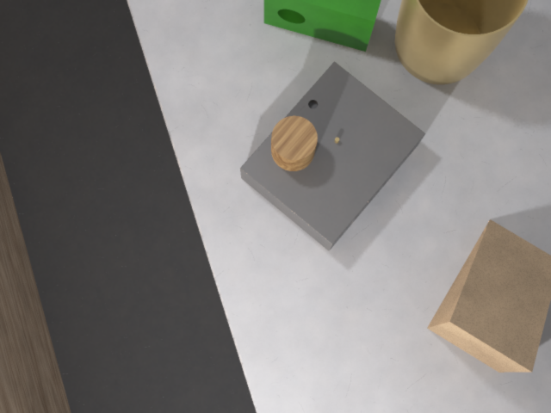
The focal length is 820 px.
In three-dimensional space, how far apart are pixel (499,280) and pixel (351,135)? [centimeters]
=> 20.4
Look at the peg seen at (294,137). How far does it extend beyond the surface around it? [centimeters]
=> 4.4
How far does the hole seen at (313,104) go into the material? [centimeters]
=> 0.8
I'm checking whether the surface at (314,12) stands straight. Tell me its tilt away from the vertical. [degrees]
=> 0
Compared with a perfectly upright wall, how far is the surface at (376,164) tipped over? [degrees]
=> 90
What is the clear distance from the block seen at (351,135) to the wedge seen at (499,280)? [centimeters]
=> 10.8
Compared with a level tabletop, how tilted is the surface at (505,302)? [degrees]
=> 38
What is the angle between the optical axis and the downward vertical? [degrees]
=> 12
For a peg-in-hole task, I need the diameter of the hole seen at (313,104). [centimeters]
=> 1.0
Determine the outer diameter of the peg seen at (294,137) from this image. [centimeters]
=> 4.4
